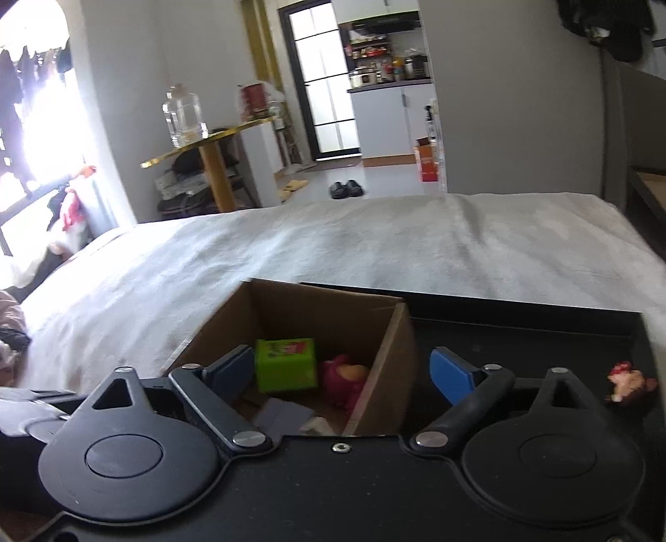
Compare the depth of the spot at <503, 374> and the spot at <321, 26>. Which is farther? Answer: spot at <321, 26>
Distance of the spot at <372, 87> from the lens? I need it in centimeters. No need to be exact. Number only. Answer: 219
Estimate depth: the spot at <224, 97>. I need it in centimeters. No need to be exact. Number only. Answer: 151
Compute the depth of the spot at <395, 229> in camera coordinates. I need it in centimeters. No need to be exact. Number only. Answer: 53
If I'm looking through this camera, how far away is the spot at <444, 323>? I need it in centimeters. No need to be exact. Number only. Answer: 30
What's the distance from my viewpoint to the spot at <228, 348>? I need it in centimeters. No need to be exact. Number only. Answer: 24
